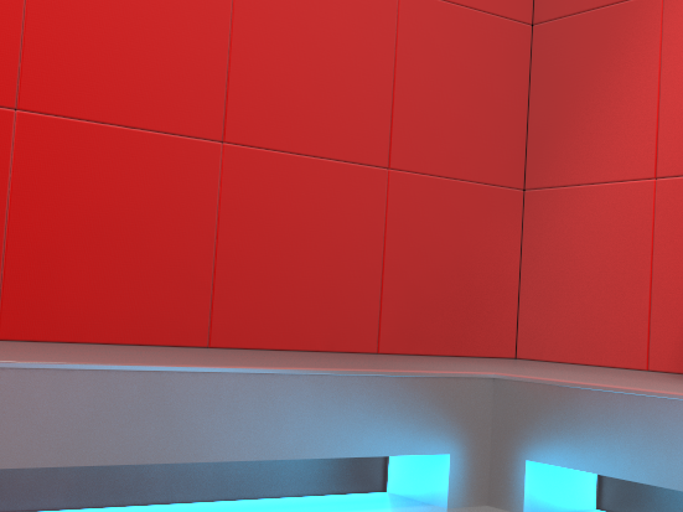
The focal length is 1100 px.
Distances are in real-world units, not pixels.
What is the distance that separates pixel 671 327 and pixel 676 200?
0.33 metres

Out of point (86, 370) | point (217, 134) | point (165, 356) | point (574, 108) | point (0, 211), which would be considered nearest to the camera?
point (86, 370)

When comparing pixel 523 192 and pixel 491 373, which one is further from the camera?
pixel 523 192

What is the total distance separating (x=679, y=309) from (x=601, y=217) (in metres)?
0.37

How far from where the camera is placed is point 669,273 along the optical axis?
2.76 meters

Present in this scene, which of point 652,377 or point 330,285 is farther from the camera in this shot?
point 330,285

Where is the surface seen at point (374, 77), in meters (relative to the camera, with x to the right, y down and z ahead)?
(0.09, -0.48, 2.95)

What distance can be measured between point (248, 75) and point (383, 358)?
777 mm

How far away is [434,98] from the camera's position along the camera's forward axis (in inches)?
120

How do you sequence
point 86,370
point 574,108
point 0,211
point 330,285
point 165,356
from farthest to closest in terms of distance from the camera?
point 574,108 → point 330,285 → point 0,211 → point 165,356 → point 86,370

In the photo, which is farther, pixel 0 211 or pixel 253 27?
pixel 253 27

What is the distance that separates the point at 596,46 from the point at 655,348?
869mm

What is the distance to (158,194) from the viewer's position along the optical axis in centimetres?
260

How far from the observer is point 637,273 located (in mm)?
2850

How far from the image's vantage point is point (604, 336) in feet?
9.62

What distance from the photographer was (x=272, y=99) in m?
2.77

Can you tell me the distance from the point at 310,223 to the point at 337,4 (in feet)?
1.92

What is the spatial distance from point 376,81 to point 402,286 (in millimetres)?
561

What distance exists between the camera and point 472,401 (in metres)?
2.08

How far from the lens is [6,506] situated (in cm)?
180

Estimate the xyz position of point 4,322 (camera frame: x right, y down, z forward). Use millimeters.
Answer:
(-722, 143, 2402)

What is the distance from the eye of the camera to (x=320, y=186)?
112 inches

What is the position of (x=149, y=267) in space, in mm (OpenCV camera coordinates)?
(-446, 26, 2587)
